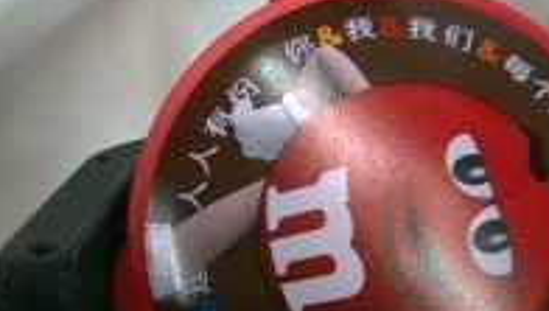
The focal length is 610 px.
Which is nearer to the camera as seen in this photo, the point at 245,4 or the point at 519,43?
the point at 519,43

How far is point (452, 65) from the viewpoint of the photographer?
0.079 m

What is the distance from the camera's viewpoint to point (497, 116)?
0.078 metres

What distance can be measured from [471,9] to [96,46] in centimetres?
10.0

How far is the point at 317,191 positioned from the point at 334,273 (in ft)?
0.034

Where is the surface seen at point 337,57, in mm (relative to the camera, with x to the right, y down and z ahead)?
(8, -13, 80)

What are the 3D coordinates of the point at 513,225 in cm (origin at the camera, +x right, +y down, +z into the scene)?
(3.1, 0.9, 7.6)

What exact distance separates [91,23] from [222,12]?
0.109 feet

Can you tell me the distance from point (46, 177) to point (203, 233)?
0.283 feet

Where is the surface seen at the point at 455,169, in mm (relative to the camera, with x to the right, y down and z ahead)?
(23, 2, 77)

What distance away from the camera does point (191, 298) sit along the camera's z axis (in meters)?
0.076

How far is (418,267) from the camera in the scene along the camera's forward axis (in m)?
0.075

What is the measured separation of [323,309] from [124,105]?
0.094 m

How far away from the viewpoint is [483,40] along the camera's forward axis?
0.260ft

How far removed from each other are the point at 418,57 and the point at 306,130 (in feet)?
0.058

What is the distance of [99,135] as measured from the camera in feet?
0.497

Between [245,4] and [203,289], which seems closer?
[203,289]

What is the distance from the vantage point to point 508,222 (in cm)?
7.6

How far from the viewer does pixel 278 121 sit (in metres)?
0.079

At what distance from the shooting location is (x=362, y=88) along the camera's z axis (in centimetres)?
7.9

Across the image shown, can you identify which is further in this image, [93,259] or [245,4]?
[245,4]
